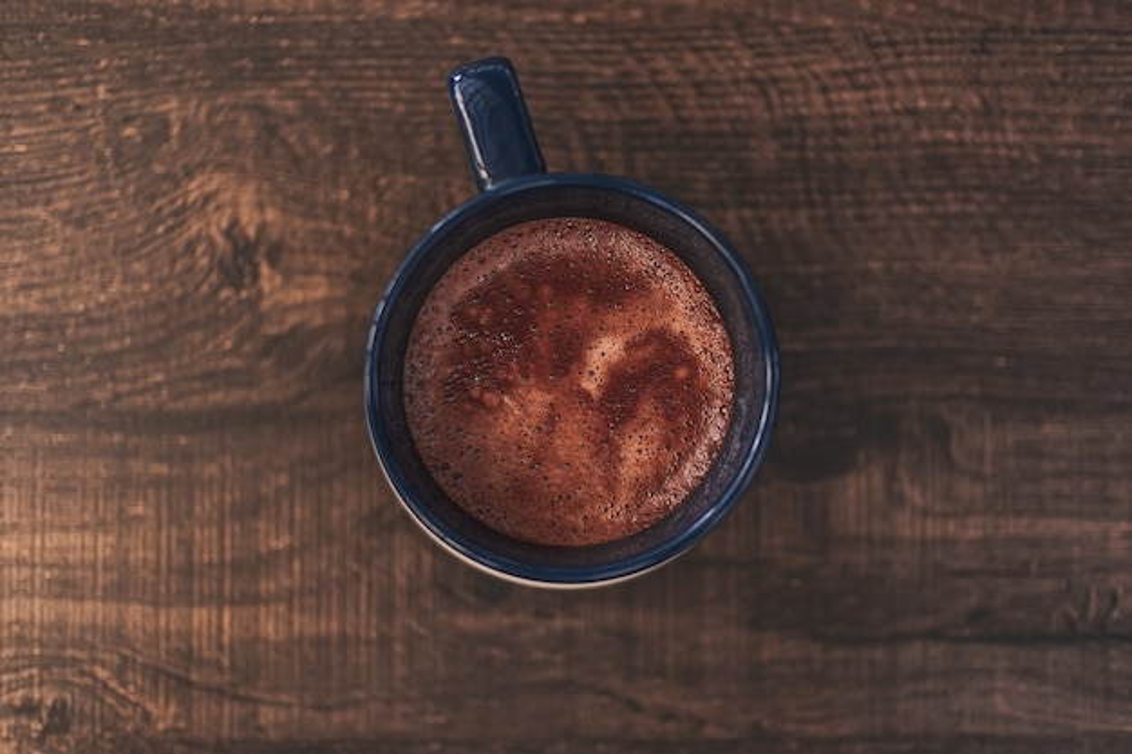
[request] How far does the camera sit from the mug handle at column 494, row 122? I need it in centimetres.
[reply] 38.5
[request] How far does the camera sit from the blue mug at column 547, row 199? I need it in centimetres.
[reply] 39.2
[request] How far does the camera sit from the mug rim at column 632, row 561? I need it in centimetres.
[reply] 37.6
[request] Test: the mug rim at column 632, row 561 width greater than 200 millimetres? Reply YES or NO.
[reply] NO
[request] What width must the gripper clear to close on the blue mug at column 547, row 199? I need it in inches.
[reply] 3.4
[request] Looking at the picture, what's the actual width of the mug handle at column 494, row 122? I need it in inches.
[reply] 0.6
